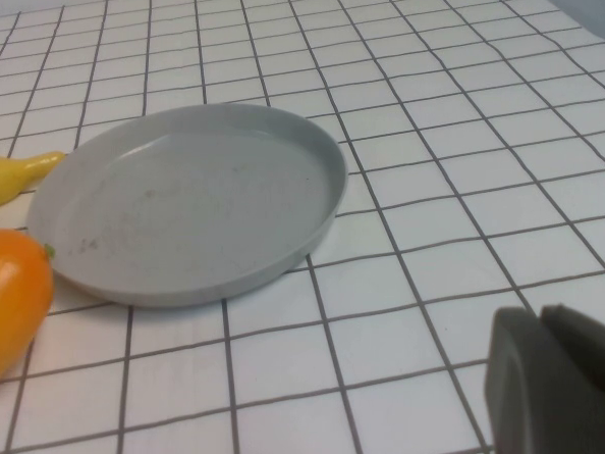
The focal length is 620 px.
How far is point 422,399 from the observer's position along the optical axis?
27.7 centimetres

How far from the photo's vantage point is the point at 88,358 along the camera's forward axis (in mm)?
311

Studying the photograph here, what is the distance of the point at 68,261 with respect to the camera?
1.183 feet

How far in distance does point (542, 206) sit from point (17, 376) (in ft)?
1.022

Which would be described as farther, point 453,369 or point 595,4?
point 595,4

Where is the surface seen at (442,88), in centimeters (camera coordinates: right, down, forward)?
(11.6, -11.5, 51.8)

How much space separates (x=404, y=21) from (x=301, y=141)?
267mm

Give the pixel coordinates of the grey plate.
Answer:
[195, 201]

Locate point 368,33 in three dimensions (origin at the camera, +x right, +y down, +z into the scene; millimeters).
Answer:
(65, -193, 623)

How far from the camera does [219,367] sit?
0.982 feet

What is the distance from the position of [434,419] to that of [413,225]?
0.138m

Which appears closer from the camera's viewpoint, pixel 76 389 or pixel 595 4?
pixel 76 389

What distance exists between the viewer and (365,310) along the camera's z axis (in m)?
0.323

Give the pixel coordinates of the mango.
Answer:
(5,300)

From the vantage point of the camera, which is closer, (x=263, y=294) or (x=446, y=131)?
(x=263, y=294)

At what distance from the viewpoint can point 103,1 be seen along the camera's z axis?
752 millimetres

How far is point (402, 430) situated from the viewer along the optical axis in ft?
0.871

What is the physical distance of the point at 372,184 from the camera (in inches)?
16.34

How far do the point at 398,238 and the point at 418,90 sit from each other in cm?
19.5
